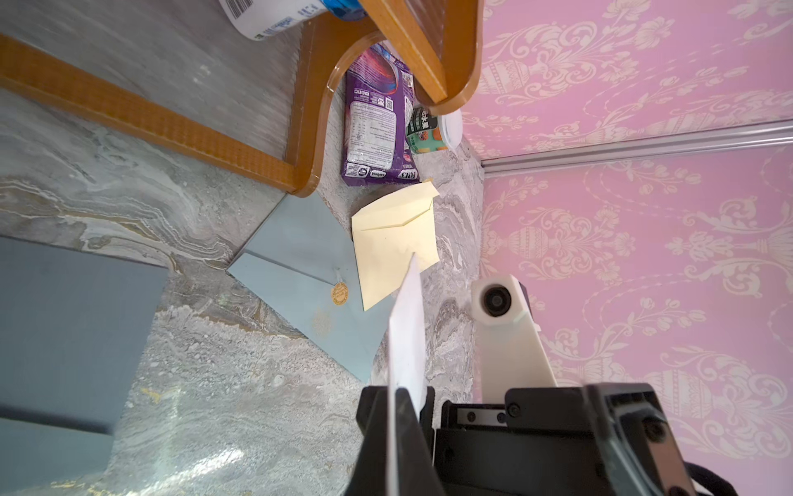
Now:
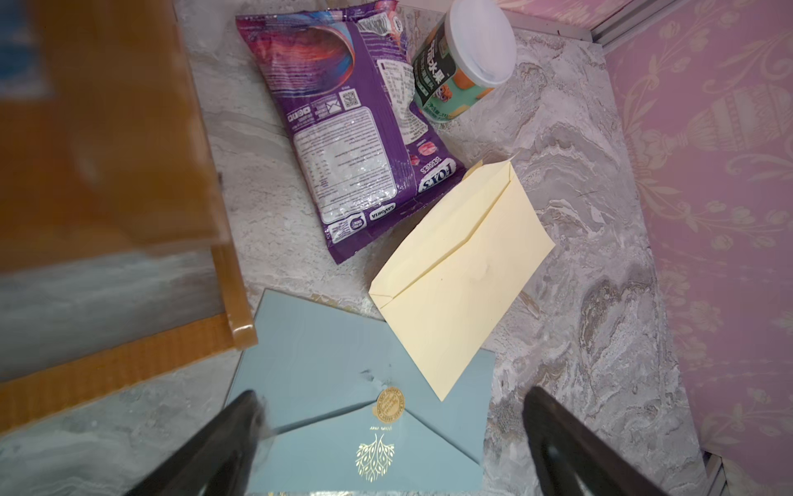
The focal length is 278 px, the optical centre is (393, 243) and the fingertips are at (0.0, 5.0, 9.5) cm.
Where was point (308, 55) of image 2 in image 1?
[378, 68]
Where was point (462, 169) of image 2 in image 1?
[418, 180]
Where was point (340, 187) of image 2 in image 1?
[366, 145]
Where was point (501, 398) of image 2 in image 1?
[390, 334]
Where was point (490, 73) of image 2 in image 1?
[449, 139]
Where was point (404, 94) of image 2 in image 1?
[407, 121]
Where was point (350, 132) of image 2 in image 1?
[383, 120]
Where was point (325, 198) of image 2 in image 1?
[355, 145]
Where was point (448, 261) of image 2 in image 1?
[391, 230]
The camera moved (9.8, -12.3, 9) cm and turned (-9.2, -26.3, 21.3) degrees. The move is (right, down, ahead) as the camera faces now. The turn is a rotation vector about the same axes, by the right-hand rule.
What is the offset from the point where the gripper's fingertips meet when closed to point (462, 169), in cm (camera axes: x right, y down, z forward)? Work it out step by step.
In image 1: (418, 180)
Lens distortion: small
With the camera's turn undone = (418, 180) rotated by (9.2, 26.3, -21.3) degrees = (524, 85)
Parallax in y = 85 − 169 = -84 px
Pixels from centre = 85 − 243 = -158 px
Depth = (focal length × move down − pixels from centre × move ahead) ÷ parallax = (278 × (-12.3) − (-158) × 9) ÷ (-84) = (-3419.4 − (-1422)) ÷ (-84) = -1997.4 ÷ (-84) = 23.8 cm
Right of the camera ≈ 6.0 cm
Down from the camera ≈ -6.0 cm
Offset = (right, down, depth) − fingertips = (6.0, -6.0, 23.8) − (0.0, 5.0, 9.5) = (6.0, -11.0, 14.3) cm
Between the fingers? no
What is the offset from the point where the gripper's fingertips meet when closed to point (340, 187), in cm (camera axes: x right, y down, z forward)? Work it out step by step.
In image 1: (366, 145)
Lens distortion: small
With the camera's turn undone = (366, 145) rotated by (9.2, 26.3, -21.3) degrees = (450, 81)
Parallax in x = 450 − 340 = 110 px
Pixels from centre = 450 − 393 = 57 px
Depth = (focal length × move right − pixels from centre × move ahead) ÷ parallax = (278 × 9.8 − 57 × 9) ÷ 110 = (2724.4 − 513) ÷ 110 = 2211.4 ÷ 110 = 20.1 cm
Right of the camera ≈ -3.8 cm
Down from the camera ≈ -3.8 cm
Offset = (right, down, depth) − fingertips = (-3.8, -3.8, 20.1) − (0.0, 5.0, 9.5) = (-3.8, -8.8, 10.6) cm
Between the fingers? no
